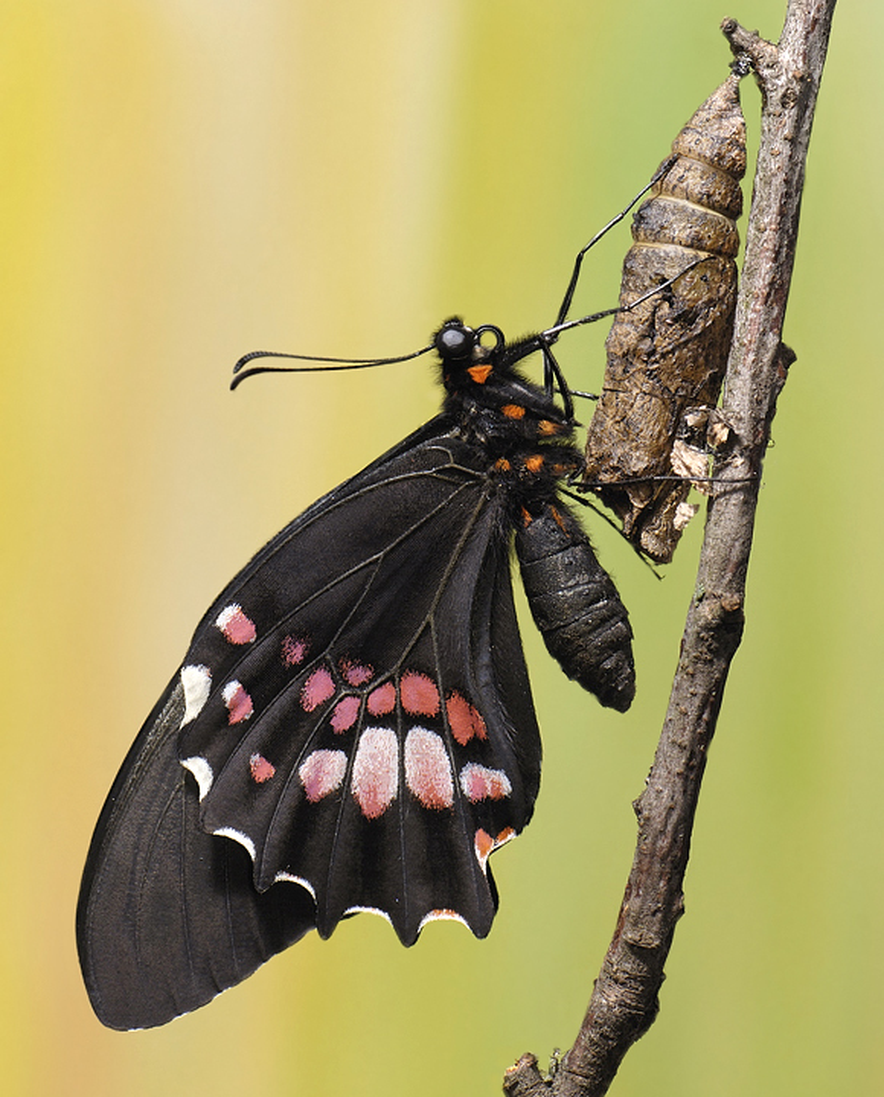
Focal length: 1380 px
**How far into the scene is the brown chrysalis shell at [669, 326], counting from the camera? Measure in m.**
0.086 m

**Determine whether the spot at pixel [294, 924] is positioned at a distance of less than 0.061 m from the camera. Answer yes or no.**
no

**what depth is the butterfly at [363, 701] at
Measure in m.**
0.096 m

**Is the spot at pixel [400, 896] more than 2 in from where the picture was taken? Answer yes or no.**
yes

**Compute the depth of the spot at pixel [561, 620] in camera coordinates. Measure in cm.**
9.5 cm

